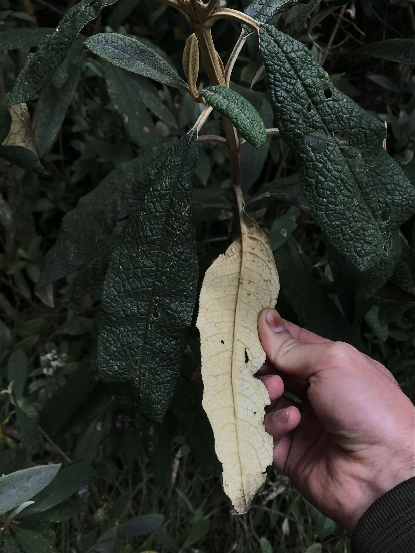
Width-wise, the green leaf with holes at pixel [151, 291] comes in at 6.9cm.
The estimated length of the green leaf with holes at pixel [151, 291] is 21.0cm.
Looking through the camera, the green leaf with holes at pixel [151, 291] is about 40.6cm away.
